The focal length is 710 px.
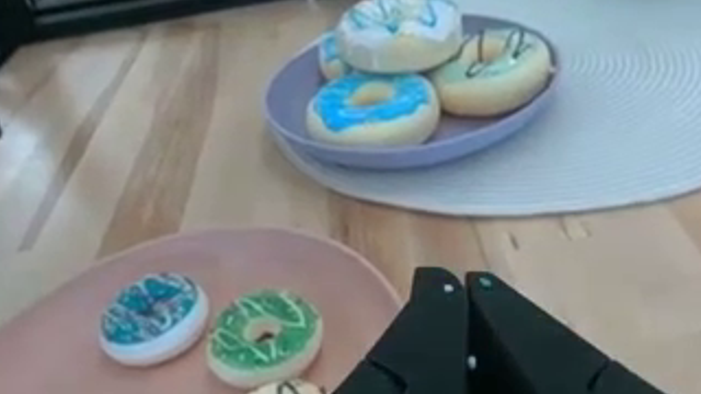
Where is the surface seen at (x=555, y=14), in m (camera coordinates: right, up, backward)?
(0.171, 0.152, -0.578)

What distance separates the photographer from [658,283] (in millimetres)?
311

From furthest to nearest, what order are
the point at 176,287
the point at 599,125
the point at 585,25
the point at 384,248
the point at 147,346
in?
the point at 585,25 → the point at 599,125 → the point at 384,248 → the point at 176,287 → the point at 147,346

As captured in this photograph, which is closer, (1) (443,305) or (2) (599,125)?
(1) (443,305)

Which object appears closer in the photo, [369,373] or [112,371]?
[369,373]

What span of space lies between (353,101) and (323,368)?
0.614ft

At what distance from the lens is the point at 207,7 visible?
737 mm

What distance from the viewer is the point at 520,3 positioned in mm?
610

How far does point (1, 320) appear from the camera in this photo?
0.378 m

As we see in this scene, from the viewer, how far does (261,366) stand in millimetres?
286

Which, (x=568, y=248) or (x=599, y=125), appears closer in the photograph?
(x=568, y=248)

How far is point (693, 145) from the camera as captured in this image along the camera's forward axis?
389 millimetres

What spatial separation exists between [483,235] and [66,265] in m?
0.231

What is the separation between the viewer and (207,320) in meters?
0.336

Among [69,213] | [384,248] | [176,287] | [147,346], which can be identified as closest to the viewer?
[147,346]

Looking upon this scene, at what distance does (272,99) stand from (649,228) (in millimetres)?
260

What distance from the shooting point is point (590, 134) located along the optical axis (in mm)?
417

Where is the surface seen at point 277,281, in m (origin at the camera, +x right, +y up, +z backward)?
(-0.035, -0.040, -0.347)

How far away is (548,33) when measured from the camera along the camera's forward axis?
54.7 centimetres

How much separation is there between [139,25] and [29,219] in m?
0.348

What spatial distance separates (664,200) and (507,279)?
0.324ft

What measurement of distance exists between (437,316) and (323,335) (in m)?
0.230

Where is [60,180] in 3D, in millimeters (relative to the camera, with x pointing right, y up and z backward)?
(-196, 11, -494)
